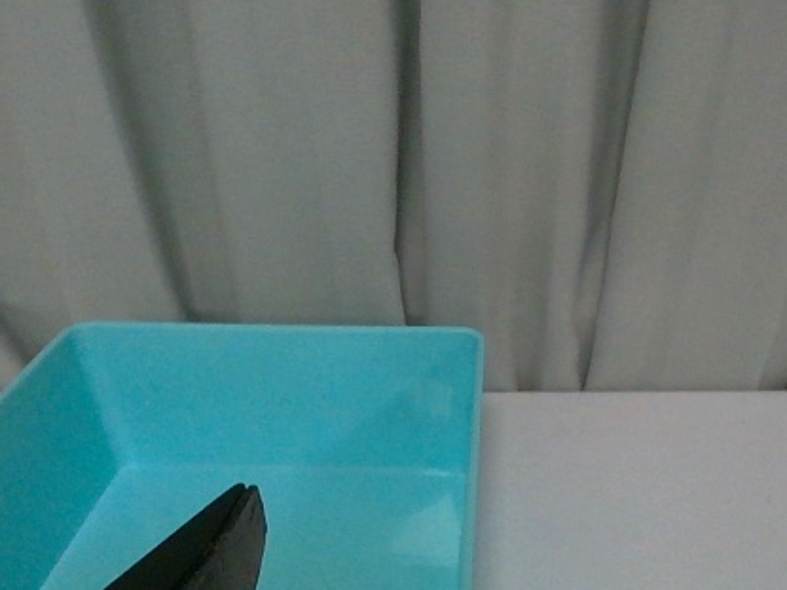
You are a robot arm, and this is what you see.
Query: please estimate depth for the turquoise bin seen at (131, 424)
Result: 46.8 centimetres
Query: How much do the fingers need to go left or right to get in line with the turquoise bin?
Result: left: 22.9 centimetres
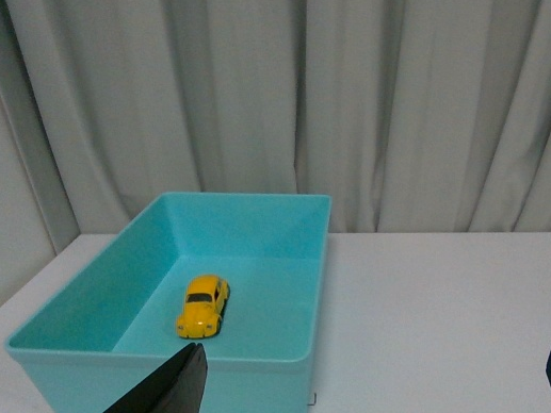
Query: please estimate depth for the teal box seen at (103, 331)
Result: 43.6 centimetres
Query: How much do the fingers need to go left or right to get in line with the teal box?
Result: left: 24.4 centimetres
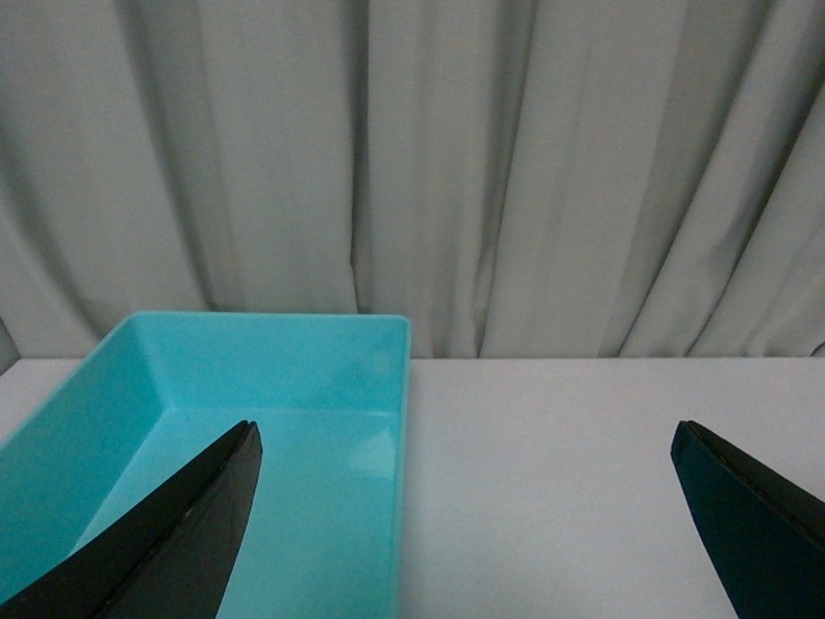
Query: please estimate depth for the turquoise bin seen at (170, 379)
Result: 46.8 centimetres
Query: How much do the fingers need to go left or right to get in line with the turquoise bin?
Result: left: 22.9 centimetres
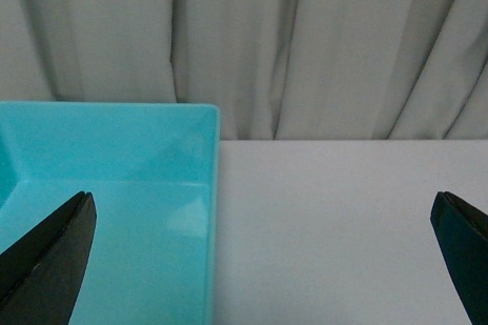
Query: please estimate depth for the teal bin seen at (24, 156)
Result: 46.9 centimetres
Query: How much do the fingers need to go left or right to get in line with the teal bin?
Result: left: 22.7 centimetres
